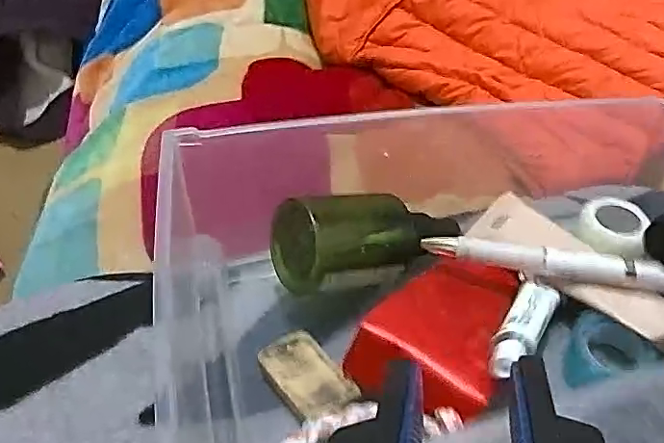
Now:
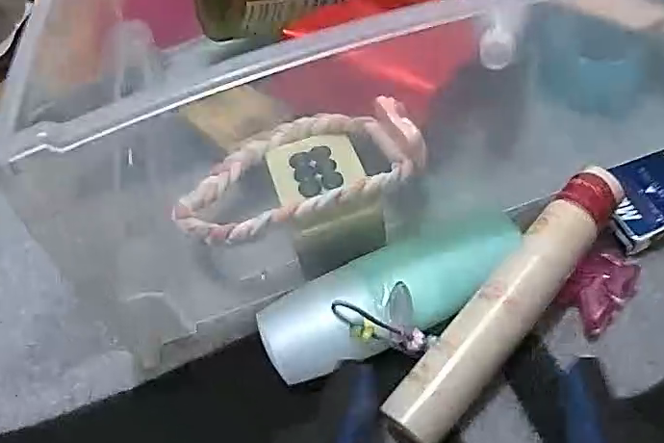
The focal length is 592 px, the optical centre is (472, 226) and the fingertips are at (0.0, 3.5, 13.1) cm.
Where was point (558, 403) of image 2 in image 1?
out of view
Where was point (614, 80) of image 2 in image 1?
[625, 387]
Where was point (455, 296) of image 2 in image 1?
out of view
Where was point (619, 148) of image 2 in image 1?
out of view
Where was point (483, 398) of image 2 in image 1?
out of view
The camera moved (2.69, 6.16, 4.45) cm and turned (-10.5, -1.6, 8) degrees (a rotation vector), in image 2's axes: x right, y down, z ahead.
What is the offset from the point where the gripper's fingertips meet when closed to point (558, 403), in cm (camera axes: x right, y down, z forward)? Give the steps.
In image 1: out of view, so can't triangulate
Depth ~ 13.6 cm
Right of the camera ~ 2.1 cm
Down from the camera ~ 4.2 cm
From the fingertips = (right, down, depth) - fingertips = (2.1, 4.2, 13.6) - (0.0, 3.5, 13.1) = (2.1, 0.7, 0.5) cm
Would closing now pinch that exact spot? maybe
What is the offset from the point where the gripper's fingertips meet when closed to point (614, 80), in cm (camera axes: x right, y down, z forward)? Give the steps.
In image 1: (625, 387)
Lens distortion: too large to triangulate
Depth ~ 14.7 cm
Right of the camera ~ 3.7 cm
Down from the camera ~ -3.8 cm
From the fingertips = (right, down, depth) - fingertips = (3.7, -3.8, 14.7) - (0.0, 3.5, 13.1) = (3.7, -7.3, 1.6) cm
Would closing now pinch that exact spot? no
